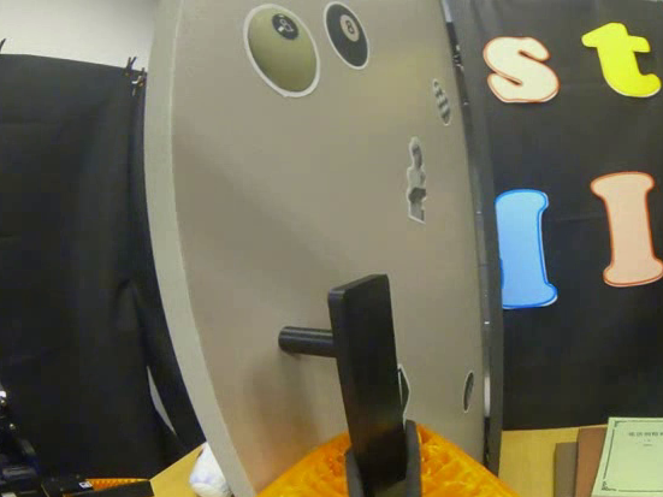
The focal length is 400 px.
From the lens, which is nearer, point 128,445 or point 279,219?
point 279,219

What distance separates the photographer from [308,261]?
0.464 ft

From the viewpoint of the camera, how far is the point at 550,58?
782 mm

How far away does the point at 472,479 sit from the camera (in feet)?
0.280

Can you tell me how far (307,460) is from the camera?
106 mm

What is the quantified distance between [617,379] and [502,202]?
0.574 metres

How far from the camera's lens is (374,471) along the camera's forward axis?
101mm

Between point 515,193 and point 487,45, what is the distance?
0.478m

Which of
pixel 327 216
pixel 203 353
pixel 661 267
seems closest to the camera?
pixel 203 353

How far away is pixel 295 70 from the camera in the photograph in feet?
0.458

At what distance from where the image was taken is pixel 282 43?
5.23 inches

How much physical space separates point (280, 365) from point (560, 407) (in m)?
0.933

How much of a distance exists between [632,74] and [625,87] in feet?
0.204

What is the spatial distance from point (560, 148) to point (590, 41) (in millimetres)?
409

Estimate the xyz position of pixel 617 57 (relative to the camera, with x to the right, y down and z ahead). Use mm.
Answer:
(731, -610, 703)

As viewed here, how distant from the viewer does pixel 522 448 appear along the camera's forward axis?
26.49 inches

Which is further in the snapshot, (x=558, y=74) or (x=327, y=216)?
(x=558, y=74)

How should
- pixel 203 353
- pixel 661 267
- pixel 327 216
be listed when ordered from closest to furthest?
pixel 203 353 → pixel 327 216 → pixel 661 267

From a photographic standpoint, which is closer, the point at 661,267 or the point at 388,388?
the point at 388,388

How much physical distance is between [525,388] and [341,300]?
0.903 meters

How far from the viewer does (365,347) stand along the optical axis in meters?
0.106

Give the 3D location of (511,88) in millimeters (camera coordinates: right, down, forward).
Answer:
(434, -467, 819)

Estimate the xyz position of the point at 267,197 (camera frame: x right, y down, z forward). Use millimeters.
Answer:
(-21, -19, 127)
